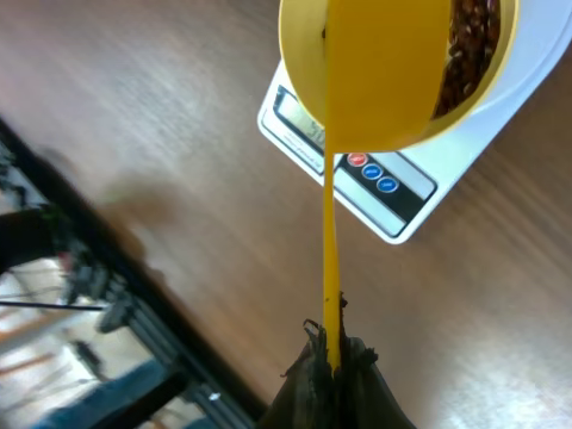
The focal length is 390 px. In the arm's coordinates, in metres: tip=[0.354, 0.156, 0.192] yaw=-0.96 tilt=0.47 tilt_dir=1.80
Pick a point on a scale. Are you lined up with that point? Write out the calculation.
Scale: pixel (393, 185)
Spot straight below the gripper: (466, 198)
Gap right in the picture ≈ -0.048 m
Gap up in the picture ≈ 0.009 m
Picture right, in the arm's axes = (cos(yaw), sin(yaw)) = (cos(-0.96), sin(-0.96)) = (0.574, -0.819)
Picture up, in the arm's axes = (-sin(yaw), cos(yaw)) = (0.819, 0.574)
Move = gap right × picture right + gap up × picture up = -0.048 × (0.574, -0.819) + 0.009 × (0.819, 0.574) = (-0.020, 0.044) m
New position = tip + move = (0.354, 0.156) + (-0.020, 0.044) = (0.334, 0.200) m
Distance to move = √((-0.020)² + 0.044²) = 0.048 m
Lined up (within 0.02 m)? 0.048 ≥ 0.02, so no
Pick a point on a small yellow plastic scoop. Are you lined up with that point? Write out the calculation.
Small yellow plastic scoop: pixel (385, 33)
Spot straight below the gripper: (466, 198)
Gap right in the picture ≈ -0.012 m
Gap up in the picture ≈ 0.083 m
Picture right, in the arm's axes = (cos(yaw), sin(yaw)) = (cos(-0.96), sin(-0.96)) = (0.574, -0.819)
Picture up, in the arm's axes = (-sin(yaw), cos(yaw)) = (0.819, 0.574)
Move = gap right × picture right + gap up × picture up = -0.012 × (0.574, -0.819) + 0.083 × (0.819, 0.574) = (0.061, 0.057) m
New position = tip + move = (0.354, 0.156) + (0.061, 0.057) = (0.415, 0.213) m
Distance to move = √(0.061² + 0.057²) = 0.083 m
Lined up (within 0.02 m)? 0.083 ≥ 0.02, so no
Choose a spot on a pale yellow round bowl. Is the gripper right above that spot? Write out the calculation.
Pale yellow round bowl: pixel (300, 19)
Spot straight below the gripper: (466, 198)
Gap right in the picture ≈ -0.087 m
Gap up in the picture ≈ 0.107 m
Picture right, in the arm's axes = (cos(yaw), sin(yaw)) = (cos(-0.96), sin(-0.96)) = (0.574, -0.819)
Picture up, in the arm's axes = (-sin(yaw), cos(yaw)) = (0.819, 0.574)
Move = gap right × picture right + gap up × picture up = -0.087 × (0.574, -0.819) + 0.107 × (0.819, 0.574) = (0.038, 0.133) m
New position = tip + move = (0.354, 0.156) + (0.038, 0.133) = (0.392, 0.289) m
Distance to move = √(0.038² + 0.133²) = 0.138 m
Lined up (within 0.02 m)? 0.138 ≥ 0.02, so no
